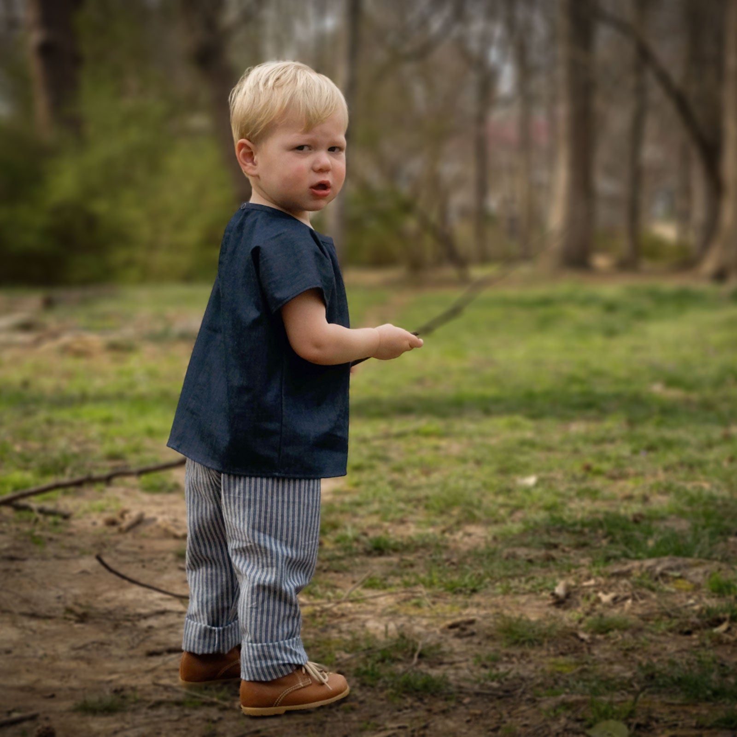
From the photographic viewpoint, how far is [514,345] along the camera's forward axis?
8.90 metres

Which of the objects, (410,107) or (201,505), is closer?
(201,505)

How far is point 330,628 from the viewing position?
2791 millimetres

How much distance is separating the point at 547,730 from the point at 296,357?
105cm

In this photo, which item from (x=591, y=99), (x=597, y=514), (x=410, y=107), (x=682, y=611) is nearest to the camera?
(x=682, y=611)

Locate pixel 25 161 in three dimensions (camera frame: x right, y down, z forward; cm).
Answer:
(-628, -378, 1698)

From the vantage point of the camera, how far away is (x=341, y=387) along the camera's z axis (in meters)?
2.32

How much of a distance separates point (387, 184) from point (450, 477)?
558 inches

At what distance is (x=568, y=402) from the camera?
6.12 metres

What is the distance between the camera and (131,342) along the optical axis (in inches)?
330

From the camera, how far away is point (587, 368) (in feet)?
24.1

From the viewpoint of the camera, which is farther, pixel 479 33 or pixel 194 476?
pixel 479 33

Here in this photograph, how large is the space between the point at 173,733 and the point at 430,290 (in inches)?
539

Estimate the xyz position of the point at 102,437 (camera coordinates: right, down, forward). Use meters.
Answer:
(-1.47, 0.38, 5.14)

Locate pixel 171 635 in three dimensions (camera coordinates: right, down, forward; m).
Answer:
(-0.59, 0.80, 2.77)

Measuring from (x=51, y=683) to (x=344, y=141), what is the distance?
158 centimetres

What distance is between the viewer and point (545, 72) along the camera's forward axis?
27.4 m

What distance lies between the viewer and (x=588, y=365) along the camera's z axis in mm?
7520

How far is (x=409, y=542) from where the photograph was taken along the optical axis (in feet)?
11.5

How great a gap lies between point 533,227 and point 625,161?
41.8 feet

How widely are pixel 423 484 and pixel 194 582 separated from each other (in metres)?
1.97

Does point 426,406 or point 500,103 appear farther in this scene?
point 500,103

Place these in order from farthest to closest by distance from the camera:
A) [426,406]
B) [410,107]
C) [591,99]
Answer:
[410,107]
[591,99]
[426,406]
